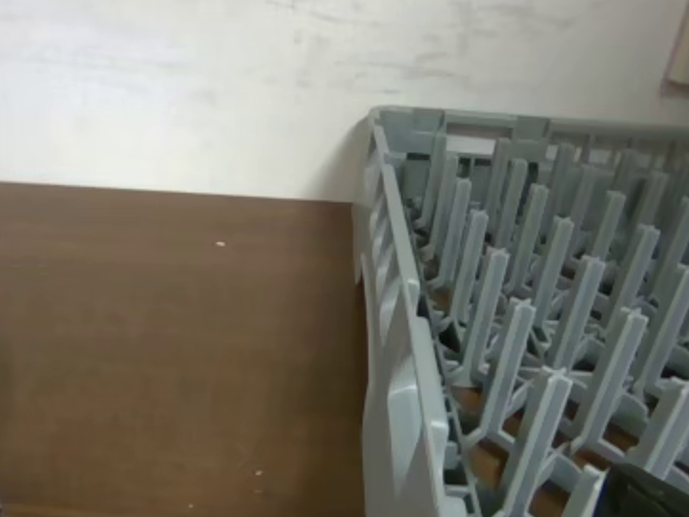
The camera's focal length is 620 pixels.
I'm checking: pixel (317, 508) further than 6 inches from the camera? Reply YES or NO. YES
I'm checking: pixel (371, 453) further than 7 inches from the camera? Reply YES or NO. YES
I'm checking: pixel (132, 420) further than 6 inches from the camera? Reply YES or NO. YES
